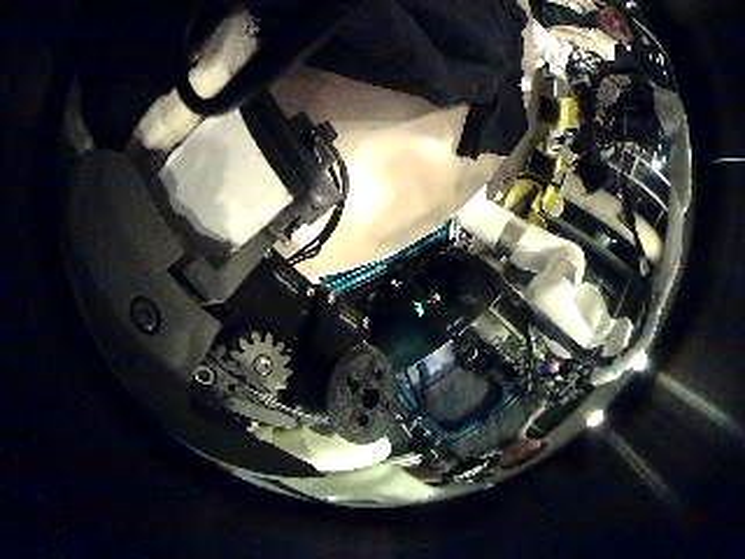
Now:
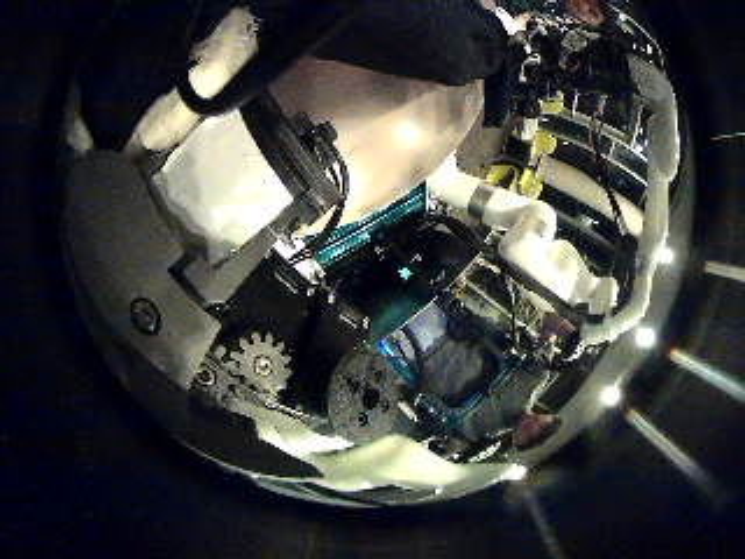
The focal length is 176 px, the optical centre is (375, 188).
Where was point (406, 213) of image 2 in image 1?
[427, 243]
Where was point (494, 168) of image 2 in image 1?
[516, 184]
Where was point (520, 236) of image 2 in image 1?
[549, 280]
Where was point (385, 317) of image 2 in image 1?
[396, 354]
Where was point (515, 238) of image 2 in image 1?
[544, 282]
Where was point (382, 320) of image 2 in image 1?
[394, 355]
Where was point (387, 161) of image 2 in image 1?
[415, 201]
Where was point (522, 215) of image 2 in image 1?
[554, 257]
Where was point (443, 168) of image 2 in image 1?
[473, 202]
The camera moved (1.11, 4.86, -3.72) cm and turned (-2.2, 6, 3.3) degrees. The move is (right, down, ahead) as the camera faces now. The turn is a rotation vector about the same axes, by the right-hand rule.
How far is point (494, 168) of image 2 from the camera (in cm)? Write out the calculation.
Match in image 1: (516, 184)
Lens distortion: too large to triangulate
Estimated depth ≈ 236.0 cm
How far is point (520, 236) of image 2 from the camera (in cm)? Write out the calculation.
Match in image 1: (549, 280)
Lens distortion: too large to triangulate
Estimated depth ≈ 25.5 cm
